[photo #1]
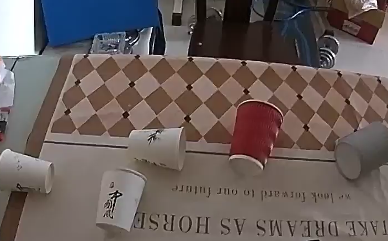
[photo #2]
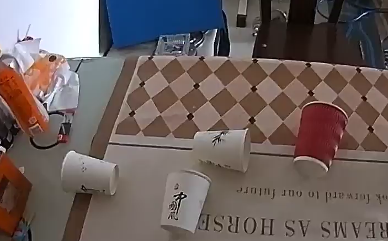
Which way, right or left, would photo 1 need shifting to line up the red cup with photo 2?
Right
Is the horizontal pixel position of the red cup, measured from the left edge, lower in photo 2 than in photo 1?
No
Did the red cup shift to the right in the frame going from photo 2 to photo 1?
No
